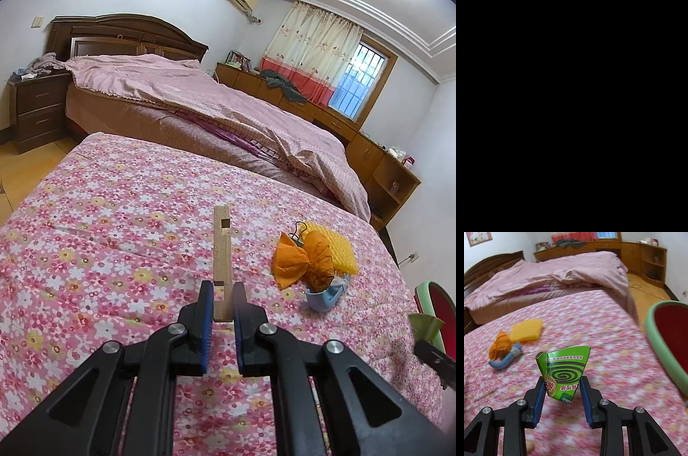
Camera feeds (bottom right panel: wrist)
From the camera's viewpoint, the farther of the crushed green mosquito-coil box seen at (564, 371) and pixel (478, 294) is pixel (478, 294).
Looking through the camera, pixel (542, 427) is about 11.6 cm away.
Comparing how far pixel (632, 303) and pixel (542, 366) are from the camera, the farther is pixel (632, 303).
Measured from the camera, pixel (602, 279) is 55.3 cm away.
From where the picture was taken, pixel (566, 279) is about 63.1 cm away.
From the viewpoint of this photo, pixel (595, 355) is 18.1 cm away.
The distance separating the crushed green mosquito-coil box seen at (564, 371) and pixel (602, 279) is roughly 59.4 cm.
The straight-line distance between pixel (542, 366) and pixel (478, 294) is 186.9 cm.
